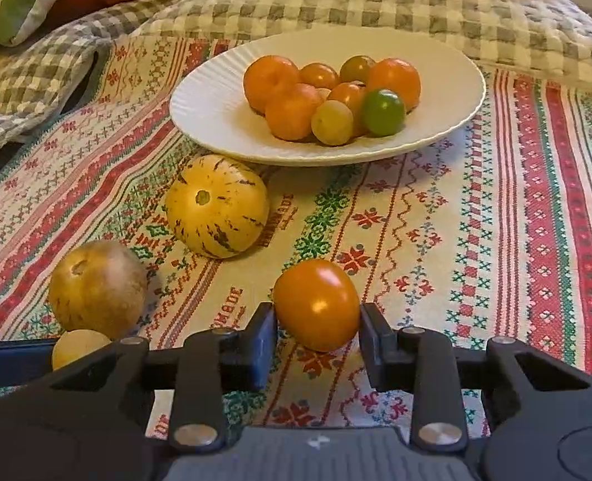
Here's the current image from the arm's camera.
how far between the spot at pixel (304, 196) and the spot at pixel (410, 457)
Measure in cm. 19.7 cm
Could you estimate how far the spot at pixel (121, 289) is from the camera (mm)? 171 mm
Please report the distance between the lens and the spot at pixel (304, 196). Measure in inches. 9.4 in
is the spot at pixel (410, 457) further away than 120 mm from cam nope
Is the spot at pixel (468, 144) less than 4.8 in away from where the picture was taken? nope
